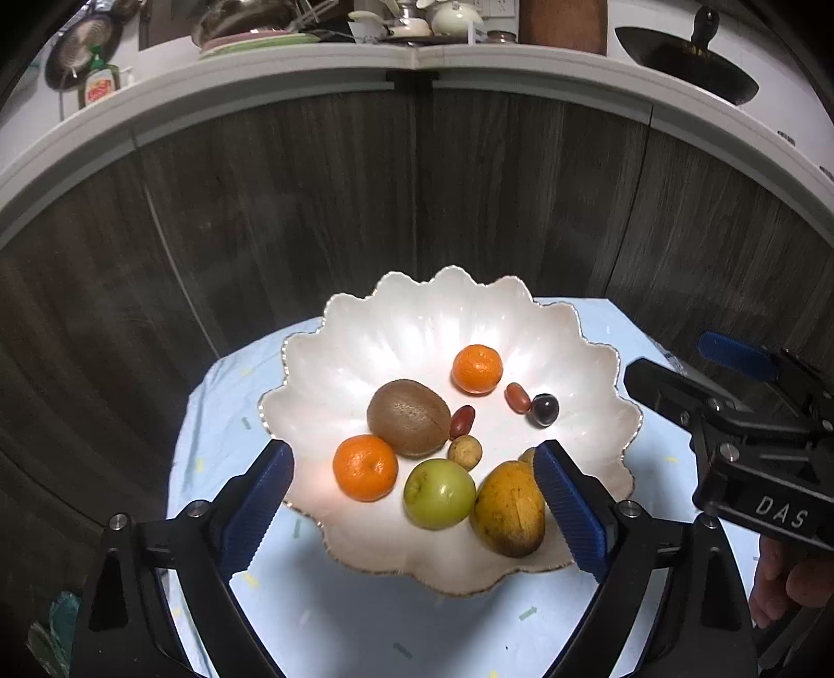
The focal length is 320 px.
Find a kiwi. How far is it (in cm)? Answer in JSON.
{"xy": [408, 418], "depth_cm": 22.0}
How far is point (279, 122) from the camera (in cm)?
30.0
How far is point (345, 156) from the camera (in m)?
0.41
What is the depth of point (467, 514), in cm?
19.1
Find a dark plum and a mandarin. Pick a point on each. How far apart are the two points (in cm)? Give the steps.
Dark plum: pixel (545, 410), depth ≈ 24.6 cm
Mandarin: pixel (477, 369), depth ≈ 26.9 cm
Difference across the image ≈ 6.4 cm
Depth difference = 26.9 - 24.6 = 2.3 cm
Total distance = sqrt(difference across the image^2 + depth difference^2) = sqrt(6.4^2 + 2.3^2) = 6.8 cm
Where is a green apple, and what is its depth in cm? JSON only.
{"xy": [439, 493], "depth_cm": 18.4}
